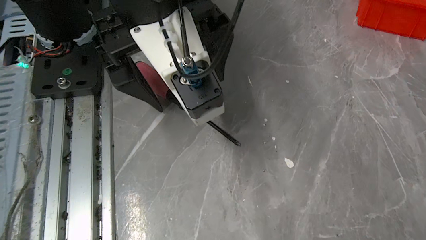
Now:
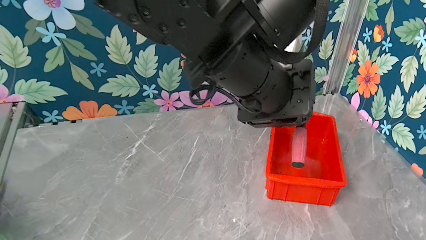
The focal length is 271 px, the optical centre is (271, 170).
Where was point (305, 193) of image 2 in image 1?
[400, 19]
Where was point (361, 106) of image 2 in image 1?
out of view
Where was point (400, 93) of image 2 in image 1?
out of view
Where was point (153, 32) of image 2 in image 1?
moved
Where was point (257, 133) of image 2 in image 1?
out of view
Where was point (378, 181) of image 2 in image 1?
out of view
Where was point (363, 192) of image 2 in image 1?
out of view
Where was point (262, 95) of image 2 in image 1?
out of view
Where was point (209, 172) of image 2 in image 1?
out of view
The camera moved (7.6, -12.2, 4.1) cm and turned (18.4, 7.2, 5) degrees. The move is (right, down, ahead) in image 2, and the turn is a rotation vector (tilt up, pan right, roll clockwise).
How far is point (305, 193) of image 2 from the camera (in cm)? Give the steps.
In image 1: (400, 19)
Lens distortion: small, but non-square pixels can throw off triangulation
Depth by eye ≈ 45.9 cm
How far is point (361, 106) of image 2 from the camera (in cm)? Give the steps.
In image 1: out of view, so can't triangulate
Depth by eye ≈ 73.1 cm
